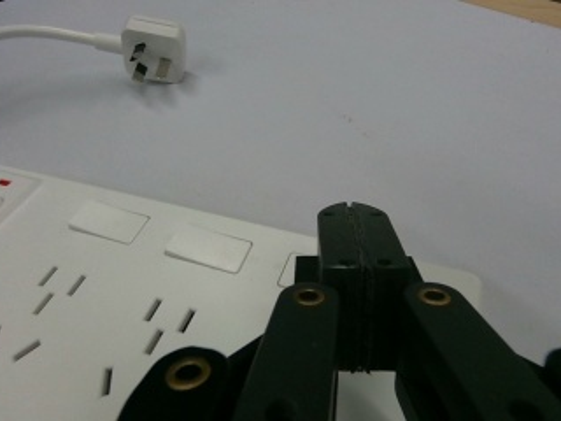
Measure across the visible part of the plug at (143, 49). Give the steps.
Actual size ≈ 3.7 cm
Endpoints: (121, 49), (184, 49)
Size in the image = 184 − 121 = 63 px
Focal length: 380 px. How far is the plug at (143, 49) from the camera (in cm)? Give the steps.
Depth = focal length × actual size ÷ size in the image = 380 × 3.7 ÷ 63 = 22.3 cm
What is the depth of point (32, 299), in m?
0.126
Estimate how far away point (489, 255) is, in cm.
15.4
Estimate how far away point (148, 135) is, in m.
0.218
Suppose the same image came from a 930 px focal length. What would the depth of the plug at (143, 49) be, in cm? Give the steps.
Depth = focal length × actual size ÷ size in the image = 930 × 3.7 ÷ 63 = 54.6 cm
